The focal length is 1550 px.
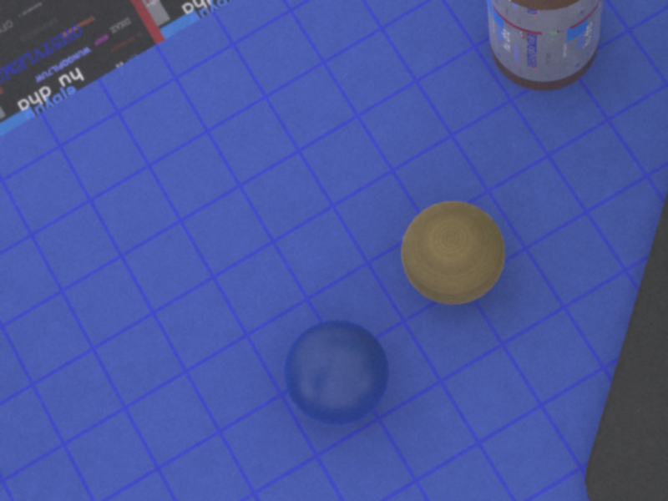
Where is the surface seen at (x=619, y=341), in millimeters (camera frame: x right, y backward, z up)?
(157, -849, -50)

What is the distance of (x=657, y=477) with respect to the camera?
2.680 feet

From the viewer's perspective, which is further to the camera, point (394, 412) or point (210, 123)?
point (210, 123)

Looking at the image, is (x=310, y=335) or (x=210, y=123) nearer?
(x=310, y=335)

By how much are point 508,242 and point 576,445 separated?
0.12 m

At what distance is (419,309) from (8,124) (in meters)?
0.95

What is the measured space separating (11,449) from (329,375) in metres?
0.20

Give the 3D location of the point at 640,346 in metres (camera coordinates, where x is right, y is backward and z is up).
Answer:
(0.166, -0.837, -0.052)

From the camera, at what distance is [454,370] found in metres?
0.86

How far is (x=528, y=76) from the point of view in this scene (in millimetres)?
875

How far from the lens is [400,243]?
2.885 feet

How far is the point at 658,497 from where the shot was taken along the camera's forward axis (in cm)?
81.4

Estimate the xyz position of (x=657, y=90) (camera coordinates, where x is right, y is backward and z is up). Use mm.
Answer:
(185, -885, 92)

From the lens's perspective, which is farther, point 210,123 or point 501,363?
point 210,123

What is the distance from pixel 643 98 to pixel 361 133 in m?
0.16

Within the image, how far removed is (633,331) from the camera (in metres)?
0.84

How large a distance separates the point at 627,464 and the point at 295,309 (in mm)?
203

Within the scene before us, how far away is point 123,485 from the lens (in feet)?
2.83

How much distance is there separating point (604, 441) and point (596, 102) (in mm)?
197

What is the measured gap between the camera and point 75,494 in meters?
0.86

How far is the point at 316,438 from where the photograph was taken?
2.805ft
